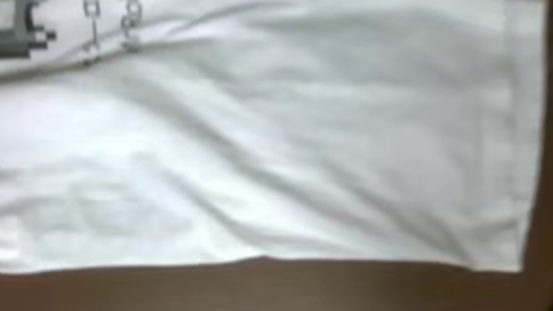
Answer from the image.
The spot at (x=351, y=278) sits 42.9 cm from the camera.
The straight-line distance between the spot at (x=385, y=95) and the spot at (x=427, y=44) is 4.7 cm.
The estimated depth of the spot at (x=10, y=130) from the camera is 47.4 cm.
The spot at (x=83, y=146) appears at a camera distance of 46.5 cm.
